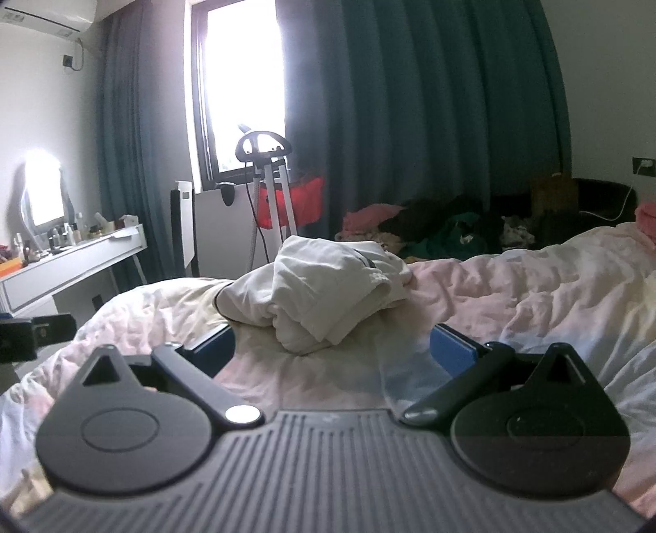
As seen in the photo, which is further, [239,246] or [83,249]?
[239,246]

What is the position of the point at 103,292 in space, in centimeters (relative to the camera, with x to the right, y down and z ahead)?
(-154.1, 20.2, 161.1)

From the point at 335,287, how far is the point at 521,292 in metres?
0.339

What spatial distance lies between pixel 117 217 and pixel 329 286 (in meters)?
1.934

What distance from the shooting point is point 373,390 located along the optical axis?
1.073 ft

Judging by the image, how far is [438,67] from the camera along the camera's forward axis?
1356mm

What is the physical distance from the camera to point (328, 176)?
5.147 feet

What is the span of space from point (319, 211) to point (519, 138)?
123.7 centimetres

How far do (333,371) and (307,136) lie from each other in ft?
4.715

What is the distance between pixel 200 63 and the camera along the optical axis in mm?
1545

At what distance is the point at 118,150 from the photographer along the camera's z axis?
5.218 feet

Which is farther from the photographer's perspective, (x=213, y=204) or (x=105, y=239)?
(x=213, y=204)

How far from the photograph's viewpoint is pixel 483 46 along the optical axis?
128.4cm

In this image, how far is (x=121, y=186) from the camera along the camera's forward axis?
164.3cm

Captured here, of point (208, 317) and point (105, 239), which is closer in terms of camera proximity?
point (208, 317)

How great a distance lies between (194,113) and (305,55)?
0.797 meters

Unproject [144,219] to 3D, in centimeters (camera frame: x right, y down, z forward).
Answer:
(-123.4, -28.2, 169.9)

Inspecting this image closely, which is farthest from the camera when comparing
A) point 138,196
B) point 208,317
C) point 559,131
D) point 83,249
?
point 138,196

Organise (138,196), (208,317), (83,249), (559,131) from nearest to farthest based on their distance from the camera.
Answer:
(208,317)
(83,249)
(559,131)
(138,196)

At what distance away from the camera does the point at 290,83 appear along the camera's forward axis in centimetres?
146.7

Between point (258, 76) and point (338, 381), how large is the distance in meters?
1.835

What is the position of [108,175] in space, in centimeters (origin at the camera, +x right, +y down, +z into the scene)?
(-153.4, -59.4, 159.8)

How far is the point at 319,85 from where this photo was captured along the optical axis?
1440 mm
